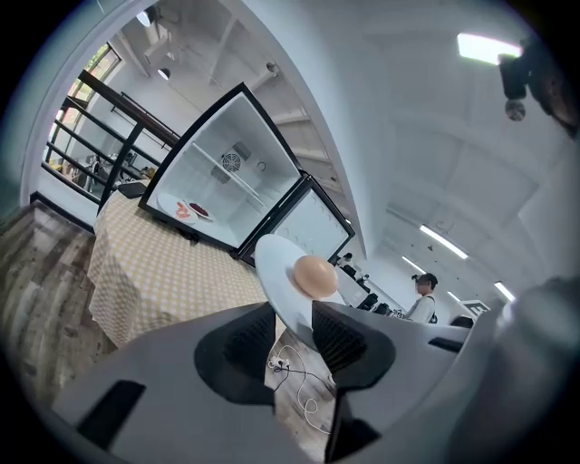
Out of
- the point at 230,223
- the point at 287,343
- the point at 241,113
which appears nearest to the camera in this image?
the point at 241,113

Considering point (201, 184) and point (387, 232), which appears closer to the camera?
point (201, 184)

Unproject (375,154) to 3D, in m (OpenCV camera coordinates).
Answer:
(1.544, -1.433, 2.072)

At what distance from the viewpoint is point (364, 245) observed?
431.7 cm

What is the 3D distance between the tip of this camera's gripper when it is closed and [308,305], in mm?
14

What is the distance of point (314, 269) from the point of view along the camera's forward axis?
0.12 metres

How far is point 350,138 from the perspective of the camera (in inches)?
62.91

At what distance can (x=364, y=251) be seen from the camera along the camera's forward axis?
4794 millimetres

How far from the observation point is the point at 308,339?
87mm

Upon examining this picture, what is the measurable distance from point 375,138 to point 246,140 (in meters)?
2.42

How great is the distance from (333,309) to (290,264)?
0.06 m

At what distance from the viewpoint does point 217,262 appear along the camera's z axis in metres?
0.46

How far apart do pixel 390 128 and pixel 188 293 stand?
331.1 centimetres

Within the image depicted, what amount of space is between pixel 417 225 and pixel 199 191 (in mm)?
4823

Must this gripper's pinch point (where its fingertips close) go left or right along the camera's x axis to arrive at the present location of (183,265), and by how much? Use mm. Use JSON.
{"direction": "left", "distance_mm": 310}

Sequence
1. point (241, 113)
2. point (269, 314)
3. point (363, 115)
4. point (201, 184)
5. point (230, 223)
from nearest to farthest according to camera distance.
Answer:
point (269, 314), point (241, 113), point (201, 184), point (230, 223), point (363, 115)

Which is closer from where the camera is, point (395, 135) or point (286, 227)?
point (286, 227)

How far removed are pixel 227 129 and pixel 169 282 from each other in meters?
0.58

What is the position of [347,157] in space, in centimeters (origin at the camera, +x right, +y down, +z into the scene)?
(82.6, -110.8, 177.6)

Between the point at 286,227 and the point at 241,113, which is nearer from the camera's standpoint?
the point at 241,113

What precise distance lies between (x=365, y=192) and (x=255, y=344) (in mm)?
3096

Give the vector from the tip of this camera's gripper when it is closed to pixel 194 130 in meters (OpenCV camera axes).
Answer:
(-0.264, -0.325, 0.155)

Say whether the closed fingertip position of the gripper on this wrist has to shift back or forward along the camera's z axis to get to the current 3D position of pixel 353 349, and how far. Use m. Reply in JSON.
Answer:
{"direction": "back", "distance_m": 0.057}

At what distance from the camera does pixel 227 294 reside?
364 mm

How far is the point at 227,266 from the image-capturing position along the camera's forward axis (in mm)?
486

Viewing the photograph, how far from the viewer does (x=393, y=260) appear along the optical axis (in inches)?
190.66

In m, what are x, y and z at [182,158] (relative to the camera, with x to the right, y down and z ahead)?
(-0.425, -0.292, 0.413)
